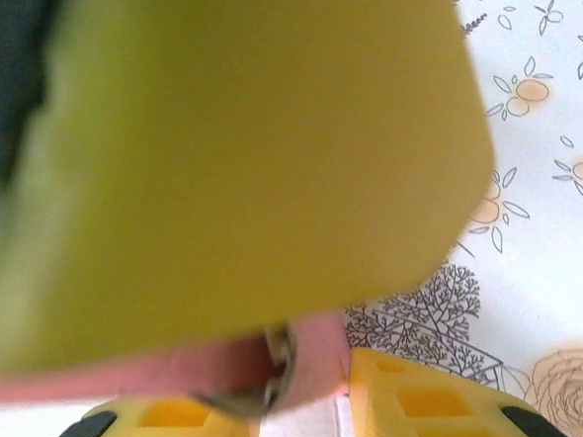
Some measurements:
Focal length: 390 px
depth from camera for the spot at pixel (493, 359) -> That's 139 millimeters.
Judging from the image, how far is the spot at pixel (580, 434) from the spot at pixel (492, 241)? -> I'd say 70 millimeters.
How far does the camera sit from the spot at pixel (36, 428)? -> Maybe 185 millimeters.
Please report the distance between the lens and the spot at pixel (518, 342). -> It's about 138 millimeters away.
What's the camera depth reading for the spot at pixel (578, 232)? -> I'd estimate 144 millimeters.
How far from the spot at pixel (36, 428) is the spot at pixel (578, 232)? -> About 254 millimeters.
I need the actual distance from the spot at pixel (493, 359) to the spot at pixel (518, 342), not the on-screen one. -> approx 11 millimeters
